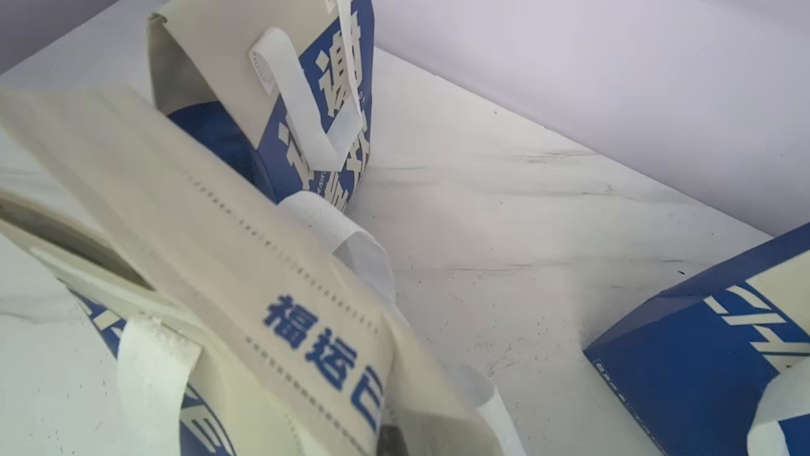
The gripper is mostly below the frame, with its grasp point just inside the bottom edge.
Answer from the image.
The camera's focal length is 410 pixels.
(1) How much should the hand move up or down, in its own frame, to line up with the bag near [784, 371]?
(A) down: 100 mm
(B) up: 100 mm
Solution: A
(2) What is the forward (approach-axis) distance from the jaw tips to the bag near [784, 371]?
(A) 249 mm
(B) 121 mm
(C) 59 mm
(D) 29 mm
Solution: B
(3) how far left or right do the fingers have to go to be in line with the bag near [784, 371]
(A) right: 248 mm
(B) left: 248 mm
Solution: A
